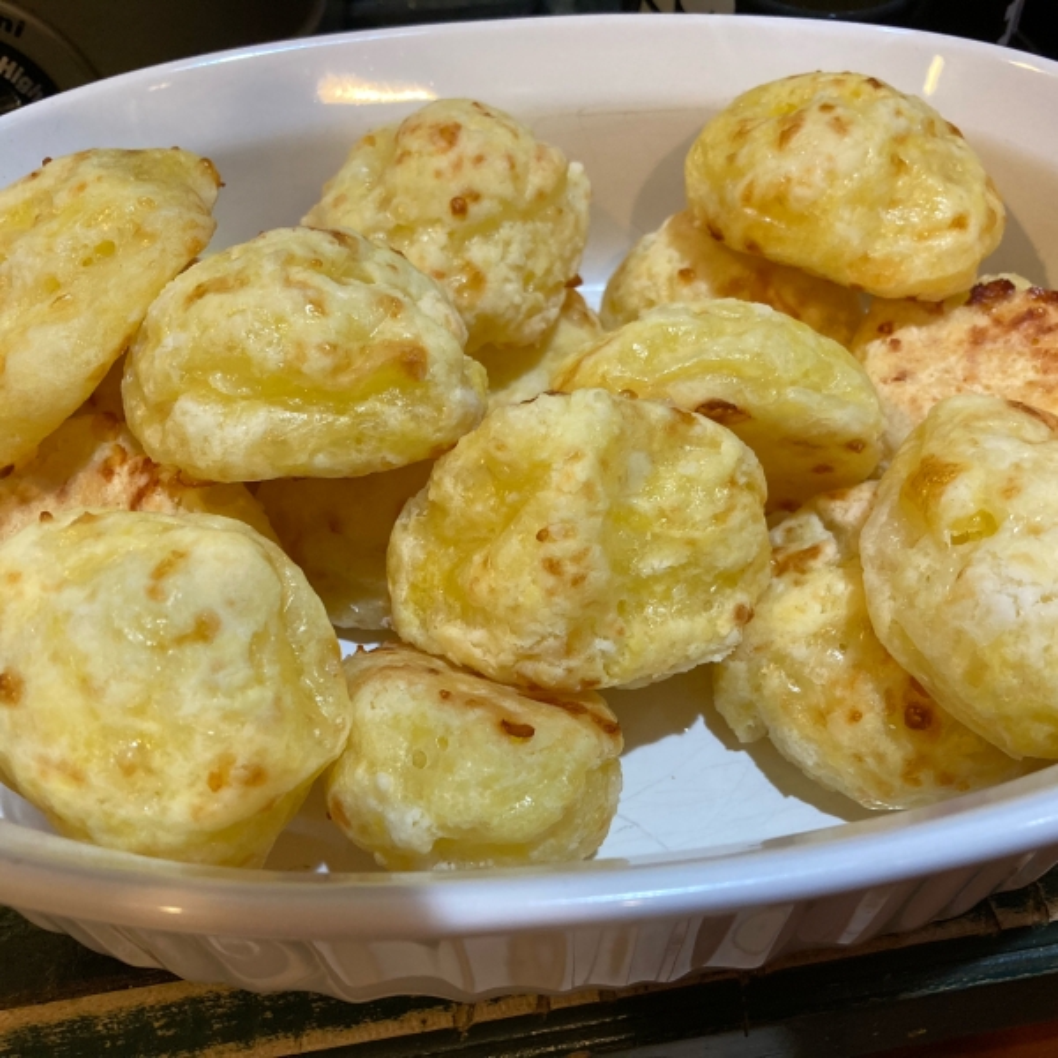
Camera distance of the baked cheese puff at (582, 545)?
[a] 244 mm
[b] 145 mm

a

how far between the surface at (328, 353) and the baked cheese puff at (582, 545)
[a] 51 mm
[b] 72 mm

a

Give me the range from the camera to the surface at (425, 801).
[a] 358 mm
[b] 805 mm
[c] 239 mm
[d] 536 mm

c

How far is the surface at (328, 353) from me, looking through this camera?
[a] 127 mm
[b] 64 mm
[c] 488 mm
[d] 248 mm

d

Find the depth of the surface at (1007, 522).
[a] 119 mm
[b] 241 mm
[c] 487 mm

b

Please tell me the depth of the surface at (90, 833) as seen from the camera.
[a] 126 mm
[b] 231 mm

b

